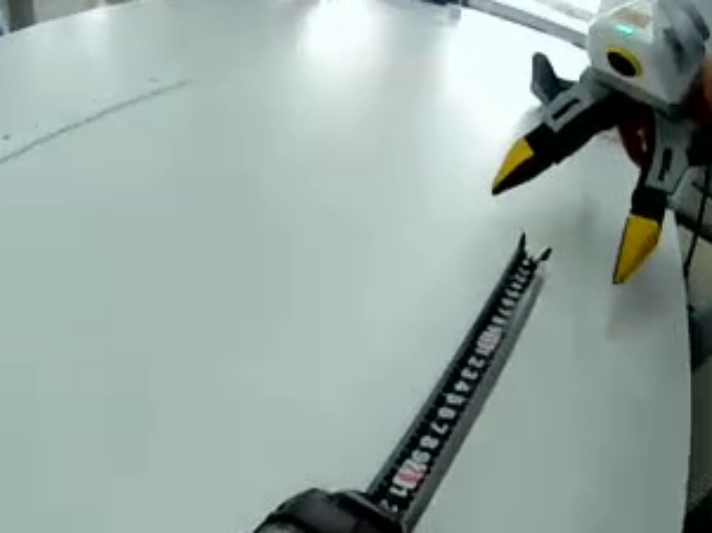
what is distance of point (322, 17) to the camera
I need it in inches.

Estimated at 40.8 inches.

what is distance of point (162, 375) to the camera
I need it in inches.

Estimated at 9.2 inches.

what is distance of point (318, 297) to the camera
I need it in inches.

Estimated at 11.9 inches.

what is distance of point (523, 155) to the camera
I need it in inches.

Estimated at 14.3 inches.

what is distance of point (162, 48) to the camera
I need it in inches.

Estimated at 27.7 inches.

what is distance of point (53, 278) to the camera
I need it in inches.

Estimated at 10.8 inches.

